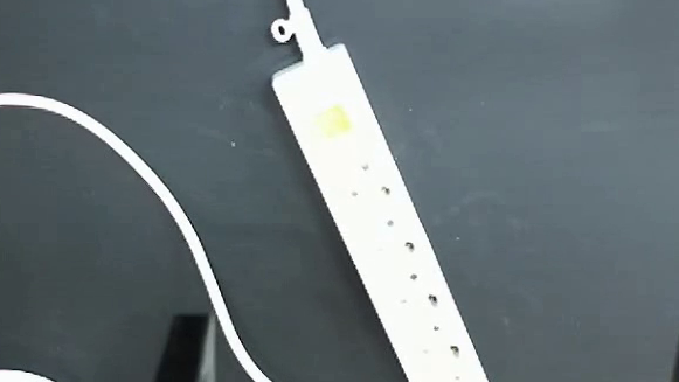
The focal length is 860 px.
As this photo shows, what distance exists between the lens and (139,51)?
0.558m

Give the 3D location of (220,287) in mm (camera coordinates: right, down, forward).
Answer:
(-85, 69, 603)

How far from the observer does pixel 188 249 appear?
59.5cm

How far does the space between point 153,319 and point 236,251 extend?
8.0 cm

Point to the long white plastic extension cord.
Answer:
(396,263)

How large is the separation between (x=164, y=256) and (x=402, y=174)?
0.575 feet

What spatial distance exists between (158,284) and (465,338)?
22.1cm

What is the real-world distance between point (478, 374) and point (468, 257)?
86 millimetres

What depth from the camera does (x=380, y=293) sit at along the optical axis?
589mm

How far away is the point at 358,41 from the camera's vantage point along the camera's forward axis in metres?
0.565

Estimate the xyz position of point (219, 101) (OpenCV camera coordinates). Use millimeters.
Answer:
(-80, -59, 570)

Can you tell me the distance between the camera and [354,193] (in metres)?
0.569

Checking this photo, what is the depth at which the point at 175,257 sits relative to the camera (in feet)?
1.954

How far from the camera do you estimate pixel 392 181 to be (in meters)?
0.567

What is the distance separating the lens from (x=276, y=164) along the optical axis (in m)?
0.583

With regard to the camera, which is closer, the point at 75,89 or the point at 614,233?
the point at 75,89

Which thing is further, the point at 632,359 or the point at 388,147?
the point at 632,359
